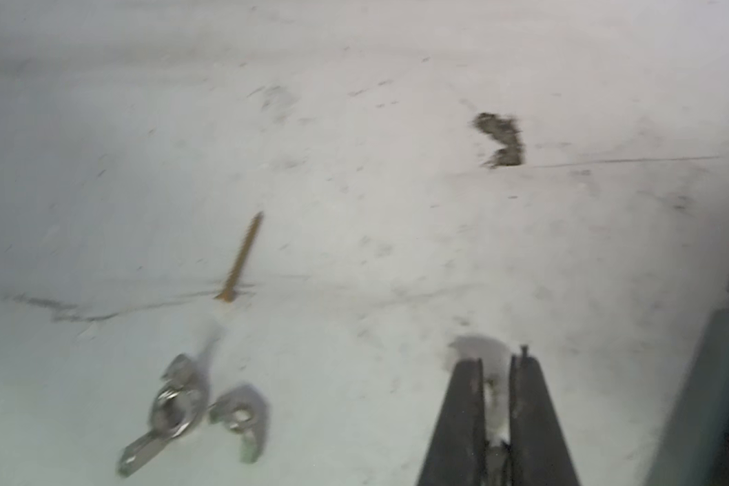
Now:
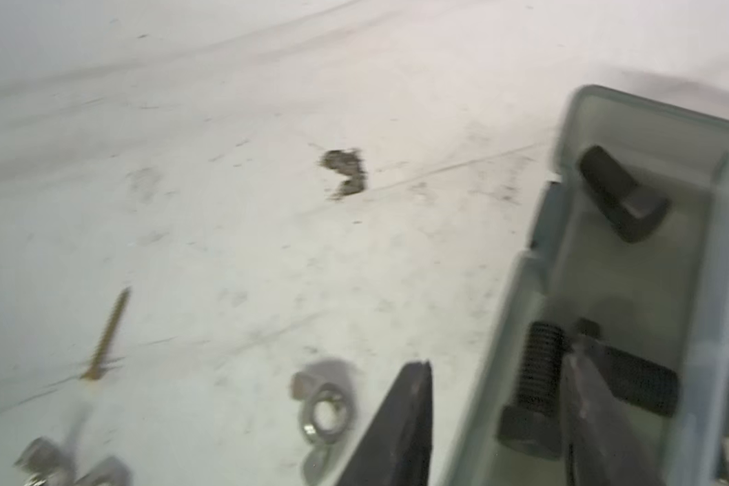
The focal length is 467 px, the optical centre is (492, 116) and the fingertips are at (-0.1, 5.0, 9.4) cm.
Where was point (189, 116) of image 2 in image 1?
[325, 39]
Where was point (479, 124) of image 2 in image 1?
[651, 120]
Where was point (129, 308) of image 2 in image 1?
[262, 234]
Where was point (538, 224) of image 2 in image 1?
out of view
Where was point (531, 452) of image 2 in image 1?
out of view
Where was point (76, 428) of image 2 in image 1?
[208, 347]
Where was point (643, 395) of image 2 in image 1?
out of view
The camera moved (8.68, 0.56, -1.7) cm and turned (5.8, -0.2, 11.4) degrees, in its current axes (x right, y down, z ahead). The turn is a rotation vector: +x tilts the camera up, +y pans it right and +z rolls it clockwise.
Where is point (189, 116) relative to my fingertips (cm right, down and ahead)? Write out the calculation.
In image 1: (325, 39)
Lens distortion: small
Corrected for the turn = (325, 39) rotated by (-5.8, 0.2, -11.4) degrees = (321, 121)
Parallax in x = 321 - 189 = 132 px
Pixels from centre = 321 - 492 = -171 px
Depth = (focal length × move right - pixels from centre × move ahead) / parallax = (467 × 8.68 - (-171) × (-1.7)) / 132 = (4053.56 - 290.7) / 132 = 3762.86 / 132 = 28.5 cm
Right of the camera = (x - centre x) × depth / focal length = (189 - 492) × 28.5 / 467 = -18.5 cm
Down from the camera = (y - centre y) × depth / focal length = (116 - 116) × 28.5 / 467 = 0.0 cm
From the fingertips = (right, down, depth) - fingertips = (-18.5, 0.0, 28.5) - (-0.1, 5.0, 9.4) = (-18.4, -5.0, 19.1) cm
If I closed now, would that point be between the fingertips? no
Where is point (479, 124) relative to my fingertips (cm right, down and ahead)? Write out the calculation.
In image 1: (651, 120)
Lens distortion: small
Corrected for the turn = (651, 120) rotated by (-5.8, 0.2, -11.4) degrees = (656, 135)
Parallax in x = 656 - 479 = 177 px
Pixels from centre = 656 - 492 = 164 px
Depth = (focal length × move right - pixels from centre × move ahead) / parallax = (467 × 8.68 - 164 × (-1.7)) / 177 = (4053.56 - (-278.8)) / 177 = 4332.36 / 177 = 24.5 cm
Right of the camera = (x - centre x) × depth / focal length = (479 - 492) × 24.5 / 467 = -0.7 cm
Down from the camera = (y - centre y) × depth / focal length = (124 - 116) × 24.5 / 467 = 0.4 cm
From the fingertips = (right, down, depth) - fingertips = (-0.7, 0.4, 24.5) - (-0.1, 5.0, 9.4) = (-0.6, -4.6, 15.1) cm
If I closed now, would that point be between the fingertips? no
